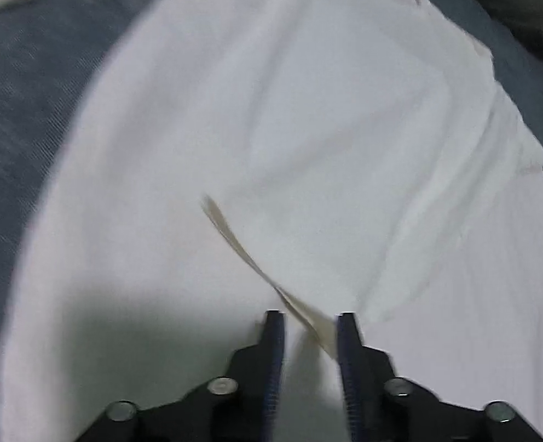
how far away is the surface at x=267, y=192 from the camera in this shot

15.2 cm, roughly.

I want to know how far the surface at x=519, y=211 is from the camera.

Roughly 25.3 cm from the viewpoint.

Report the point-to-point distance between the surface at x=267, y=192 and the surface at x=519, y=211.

About 25.2 cm apart.

